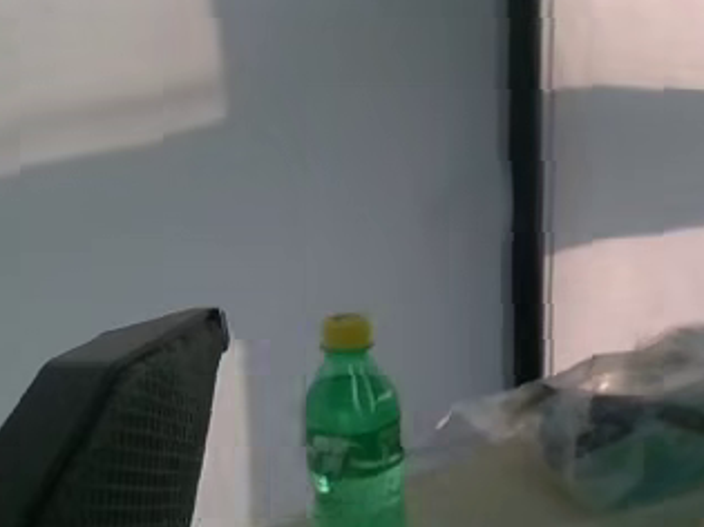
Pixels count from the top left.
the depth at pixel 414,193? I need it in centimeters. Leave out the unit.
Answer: 88.1
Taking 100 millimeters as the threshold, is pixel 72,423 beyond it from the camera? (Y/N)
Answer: N
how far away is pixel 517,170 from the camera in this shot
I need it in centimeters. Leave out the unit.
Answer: 94.9
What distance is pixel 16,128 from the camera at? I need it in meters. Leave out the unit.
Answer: 0.670
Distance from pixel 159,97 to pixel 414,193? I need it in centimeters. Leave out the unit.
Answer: 27.4
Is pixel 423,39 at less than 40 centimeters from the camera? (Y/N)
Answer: N
